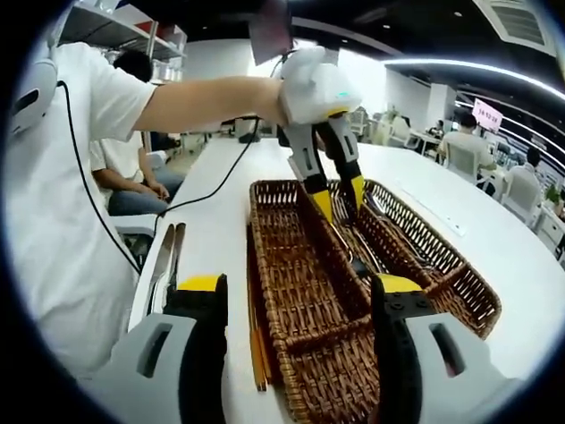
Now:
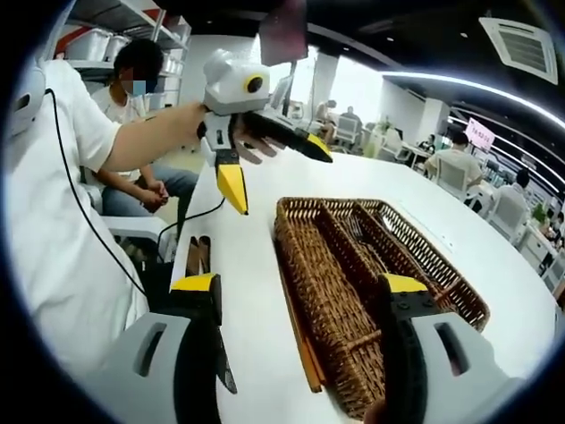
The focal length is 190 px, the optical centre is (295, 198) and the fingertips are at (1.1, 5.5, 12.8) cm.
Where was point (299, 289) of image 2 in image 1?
[261, 275]
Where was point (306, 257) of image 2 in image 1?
[276, 241]
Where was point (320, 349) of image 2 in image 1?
[270, 341]
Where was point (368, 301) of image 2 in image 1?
[343, 291]
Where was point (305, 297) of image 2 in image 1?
[265, 284]
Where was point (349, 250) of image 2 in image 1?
[326, 234]
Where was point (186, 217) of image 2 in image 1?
[170, 207]
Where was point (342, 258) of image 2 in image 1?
[318, 243]
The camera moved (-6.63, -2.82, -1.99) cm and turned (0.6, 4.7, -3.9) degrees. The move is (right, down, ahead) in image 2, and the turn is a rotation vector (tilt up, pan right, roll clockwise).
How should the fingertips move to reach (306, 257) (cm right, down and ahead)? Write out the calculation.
Same point in image 1: (276, 241)
Lens distortion: small
With the camera's turn undone = (276, 241) rotated by (-0.6, -4.7, 3.9) degrees = (257, 242)
Shift in x = 257 − 306 = -49 px
Pixels from centre = 257 − 295 = -38 px
Depth = (focal length × move right − pixels from centre × move ahead) ÷ shift = (190 × (-6.63) − (-38) × (-1.99)) ÷ (-49) = (-1259.7 − 75.62) ÷ (-49) = -1335.32 ÷ (-49) = 27.3 cm
Right of the camera ≈ 1.6 cm
Down from the camera ≈ 8.8 cm
From the fingertips = (right, down, depth) − fingertips = (1.6, 8.8, 27.3) − (1.1, 5.5, 12.8) = (0.5, 3.3, 14.5) cm
If I closed now, would that point be between the fingertips? no
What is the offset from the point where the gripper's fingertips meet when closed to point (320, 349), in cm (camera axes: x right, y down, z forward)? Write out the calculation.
Same point in image 1: (270, 341)
Lens distortion: too large to triangulate
Estimated depth ≈ 14.5 cm
Right of the camera ≈ 2.5 cm
Down from the camera ≈ 15.2 cm
From the fingertips = (right, down, depth) − fingertips = (2.5, 15.2, 14.5) − (1.1, 5.5, 12.8) = (1.4, 9.7, 1.7) cm
If I closed now, would that point be between the fingertips? no
